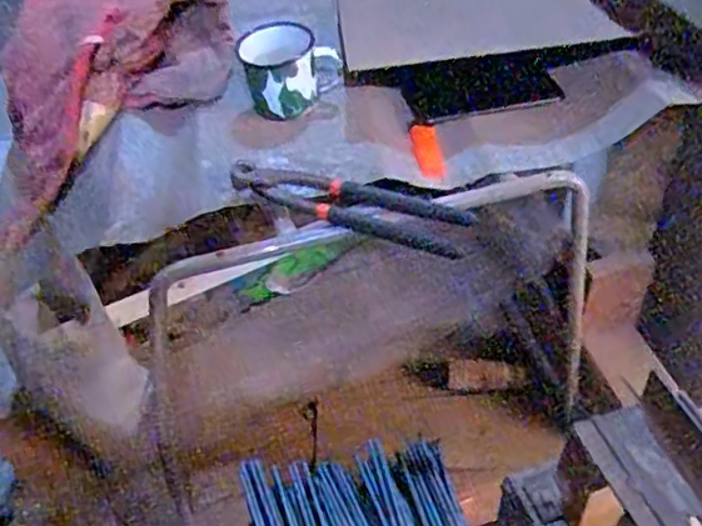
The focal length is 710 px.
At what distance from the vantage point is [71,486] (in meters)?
0.83

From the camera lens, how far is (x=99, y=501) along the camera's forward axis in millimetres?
837

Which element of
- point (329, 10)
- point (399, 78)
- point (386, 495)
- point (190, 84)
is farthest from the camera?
point (329, 10)

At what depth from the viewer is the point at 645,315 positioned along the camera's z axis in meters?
0.86

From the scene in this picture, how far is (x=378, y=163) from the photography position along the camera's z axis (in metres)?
0.69

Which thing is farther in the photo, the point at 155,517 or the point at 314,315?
the point at 314,315

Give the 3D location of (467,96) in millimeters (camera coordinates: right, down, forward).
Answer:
(118, -168, 718)

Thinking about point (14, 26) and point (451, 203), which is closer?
point (451, 203)

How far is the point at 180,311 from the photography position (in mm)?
1052

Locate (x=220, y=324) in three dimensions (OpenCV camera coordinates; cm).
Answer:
(-19.6, 9.2, 107.4)

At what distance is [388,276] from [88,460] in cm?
46.2

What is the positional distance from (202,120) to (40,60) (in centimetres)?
22.1

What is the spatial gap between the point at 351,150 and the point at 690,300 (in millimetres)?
454

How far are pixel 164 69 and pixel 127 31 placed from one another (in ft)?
0.18

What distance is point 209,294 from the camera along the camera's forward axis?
1052 mm

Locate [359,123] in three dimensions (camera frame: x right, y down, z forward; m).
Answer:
(0.009, -0.141, 0.716)

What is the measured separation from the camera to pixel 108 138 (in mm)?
826

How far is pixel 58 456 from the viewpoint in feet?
2.68

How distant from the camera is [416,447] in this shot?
672mm

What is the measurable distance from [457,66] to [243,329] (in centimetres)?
53.2

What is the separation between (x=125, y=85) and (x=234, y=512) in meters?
0.53

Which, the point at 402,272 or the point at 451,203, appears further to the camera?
the point at 402,272

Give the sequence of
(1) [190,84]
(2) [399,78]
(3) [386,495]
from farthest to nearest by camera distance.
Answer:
(1) [190,84]
(2) [399,78]
(3) [386,495]
